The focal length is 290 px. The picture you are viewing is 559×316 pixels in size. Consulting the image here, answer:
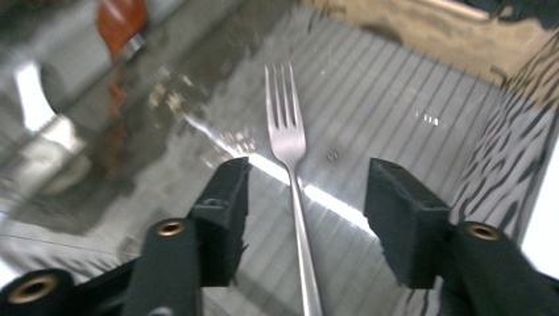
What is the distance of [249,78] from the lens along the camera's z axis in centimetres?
21.7

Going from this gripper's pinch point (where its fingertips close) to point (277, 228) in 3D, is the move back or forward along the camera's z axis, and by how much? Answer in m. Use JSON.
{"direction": "forward", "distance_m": 0.058}

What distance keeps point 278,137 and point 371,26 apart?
12.7cm

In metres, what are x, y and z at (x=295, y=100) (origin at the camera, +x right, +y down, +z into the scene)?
(0.012, -0.041, 0.203)

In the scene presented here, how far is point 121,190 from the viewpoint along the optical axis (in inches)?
7.30

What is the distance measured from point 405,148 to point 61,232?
226 millimetres

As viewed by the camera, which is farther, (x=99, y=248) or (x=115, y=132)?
(x=115, y=132)

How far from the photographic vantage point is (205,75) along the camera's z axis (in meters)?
0.222

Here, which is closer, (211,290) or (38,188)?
(211,290)

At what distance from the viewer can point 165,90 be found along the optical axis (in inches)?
8.61

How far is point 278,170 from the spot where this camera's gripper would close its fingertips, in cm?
7.3

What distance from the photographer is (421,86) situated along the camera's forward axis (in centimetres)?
20.9

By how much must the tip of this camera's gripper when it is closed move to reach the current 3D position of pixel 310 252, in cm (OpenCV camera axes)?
(0.9, 4.6, 4.9)

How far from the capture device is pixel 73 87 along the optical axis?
225 millimetres

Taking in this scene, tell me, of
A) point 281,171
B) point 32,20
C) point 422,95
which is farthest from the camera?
point 32,20

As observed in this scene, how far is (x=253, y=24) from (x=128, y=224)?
183mm

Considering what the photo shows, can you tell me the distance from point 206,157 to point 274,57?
0.096 meters

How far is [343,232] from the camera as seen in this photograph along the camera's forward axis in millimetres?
168

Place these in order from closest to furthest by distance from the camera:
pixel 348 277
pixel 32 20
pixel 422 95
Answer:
pixel 348 277
pixel 422 95
pixel 32 20

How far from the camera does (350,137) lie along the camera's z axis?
194 millimetres

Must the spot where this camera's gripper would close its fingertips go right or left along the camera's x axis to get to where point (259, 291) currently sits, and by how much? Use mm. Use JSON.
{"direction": "left", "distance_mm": 20}

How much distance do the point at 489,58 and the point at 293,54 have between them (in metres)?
0.141

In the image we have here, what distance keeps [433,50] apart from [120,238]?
255 millimetres

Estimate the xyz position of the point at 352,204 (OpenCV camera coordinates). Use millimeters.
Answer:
(44, 28, 174)

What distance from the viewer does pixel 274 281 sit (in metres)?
0.159

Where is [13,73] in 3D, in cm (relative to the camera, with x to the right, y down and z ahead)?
(-21.7, -7.0, 23.4)
